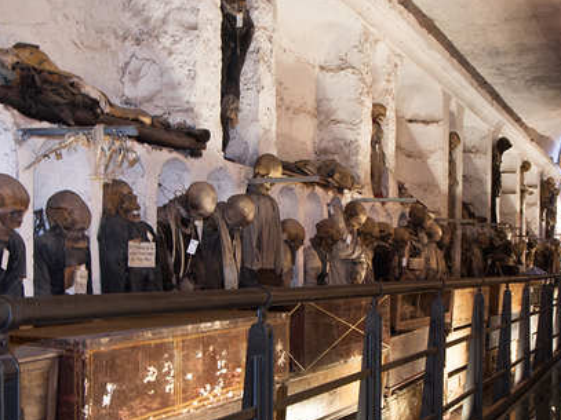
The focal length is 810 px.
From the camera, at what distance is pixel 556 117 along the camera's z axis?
914 inches

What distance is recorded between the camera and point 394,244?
10696 mm

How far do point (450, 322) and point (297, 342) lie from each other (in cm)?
313

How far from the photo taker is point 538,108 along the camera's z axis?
2142cm

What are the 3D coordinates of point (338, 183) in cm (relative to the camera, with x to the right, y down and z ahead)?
(74, -33, 1037)

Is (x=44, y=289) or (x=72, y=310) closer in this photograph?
(x=72, y=310)

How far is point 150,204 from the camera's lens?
699 cm

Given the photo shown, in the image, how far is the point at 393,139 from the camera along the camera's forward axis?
13107 millimetres

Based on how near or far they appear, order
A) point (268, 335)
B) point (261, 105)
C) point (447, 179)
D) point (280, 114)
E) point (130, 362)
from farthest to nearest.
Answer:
point (447, 179) > point (280, 114) > point (261, 105) > point (130, 362) > point (268, 335)

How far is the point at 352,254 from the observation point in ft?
30.9

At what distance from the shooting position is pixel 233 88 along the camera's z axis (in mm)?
8867

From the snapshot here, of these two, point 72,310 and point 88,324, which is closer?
point 72,310

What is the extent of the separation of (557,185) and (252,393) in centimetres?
2804

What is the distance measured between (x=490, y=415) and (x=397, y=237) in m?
5.17

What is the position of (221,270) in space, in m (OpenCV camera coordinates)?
(-0.50, 0.52, 6.90)

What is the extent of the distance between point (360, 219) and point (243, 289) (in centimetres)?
733

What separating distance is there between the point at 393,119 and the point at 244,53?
4.79m

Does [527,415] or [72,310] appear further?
[527,415]

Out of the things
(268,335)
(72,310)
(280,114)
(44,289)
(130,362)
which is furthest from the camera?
(280,114)

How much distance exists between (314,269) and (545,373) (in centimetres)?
315

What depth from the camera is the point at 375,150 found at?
1260 centimetres

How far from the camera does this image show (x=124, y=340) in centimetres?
330

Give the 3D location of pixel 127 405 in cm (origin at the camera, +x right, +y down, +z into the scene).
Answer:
(-63, 81, 335)
